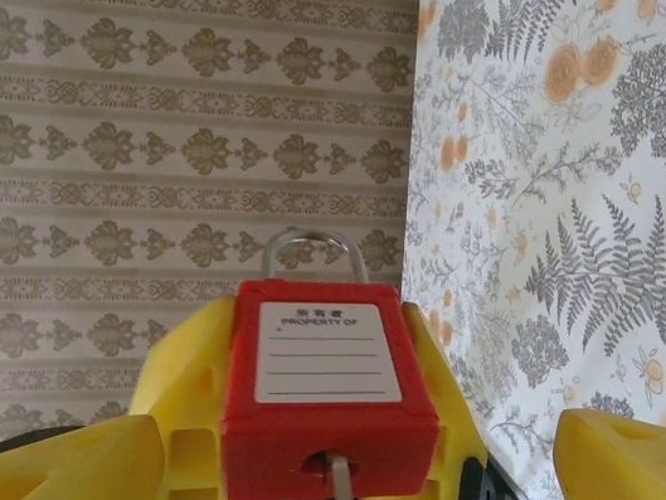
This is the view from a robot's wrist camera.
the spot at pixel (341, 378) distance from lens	3.6 inches
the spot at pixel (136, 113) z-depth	28.1 inches
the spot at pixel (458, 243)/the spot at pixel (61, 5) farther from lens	The spot at pixel (61, 5)
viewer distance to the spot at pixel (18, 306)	28.9 inches
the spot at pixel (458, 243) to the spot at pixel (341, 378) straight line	17.6 inches
